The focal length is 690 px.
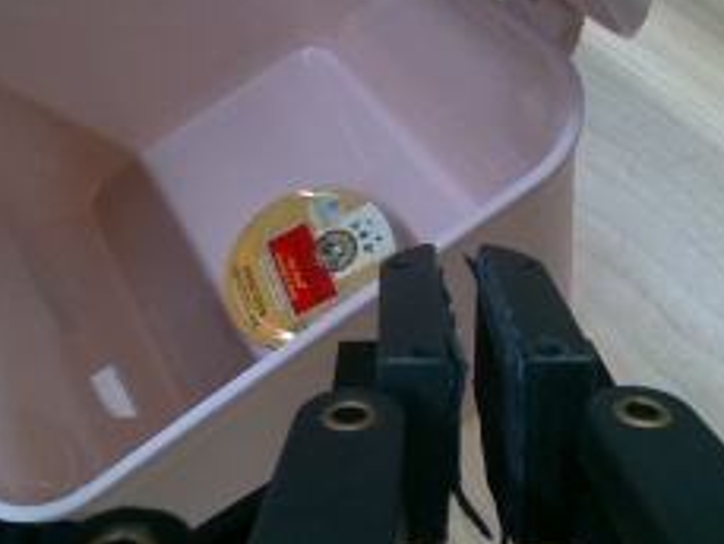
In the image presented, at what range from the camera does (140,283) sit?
312 millimetres

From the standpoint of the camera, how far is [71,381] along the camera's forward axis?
21.7 centimetres

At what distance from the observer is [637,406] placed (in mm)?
71

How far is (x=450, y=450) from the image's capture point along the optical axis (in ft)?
0.255

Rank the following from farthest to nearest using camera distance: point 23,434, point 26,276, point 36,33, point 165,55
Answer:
point 165,55
point 36,33
point 26,276
point 23,434

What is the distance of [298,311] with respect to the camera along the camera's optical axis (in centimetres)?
25.8

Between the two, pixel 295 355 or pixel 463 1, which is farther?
pixel 463 1

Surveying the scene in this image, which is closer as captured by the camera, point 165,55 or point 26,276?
point 26,276

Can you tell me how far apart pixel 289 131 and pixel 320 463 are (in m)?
0.276

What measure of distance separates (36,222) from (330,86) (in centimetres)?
14.4

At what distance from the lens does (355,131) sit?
315 mm

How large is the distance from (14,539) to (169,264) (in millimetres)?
125

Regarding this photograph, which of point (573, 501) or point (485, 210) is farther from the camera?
point (485, 210)

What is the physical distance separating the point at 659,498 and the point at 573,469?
0.018 metres

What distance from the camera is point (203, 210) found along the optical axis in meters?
0.320

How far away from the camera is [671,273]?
0.249 m

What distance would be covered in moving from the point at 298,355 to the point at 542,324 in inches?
2.23

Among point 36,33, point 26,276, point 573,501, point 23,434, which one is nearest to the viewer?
point 573,501

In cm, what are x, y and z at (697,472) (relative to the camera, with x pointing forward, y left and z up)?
(6.1, -3.0, -1.8)

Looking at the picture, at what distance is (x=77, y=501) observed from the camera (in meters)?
0.119

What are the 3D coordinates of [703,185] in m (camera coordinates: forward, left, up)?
(0.260, -0.133, 0.034)

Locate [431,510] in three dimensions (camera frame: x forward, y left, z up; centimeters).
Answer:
(7.6, -0.8, -2.6)

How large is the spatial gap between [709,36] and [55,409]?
29.0 centimetres
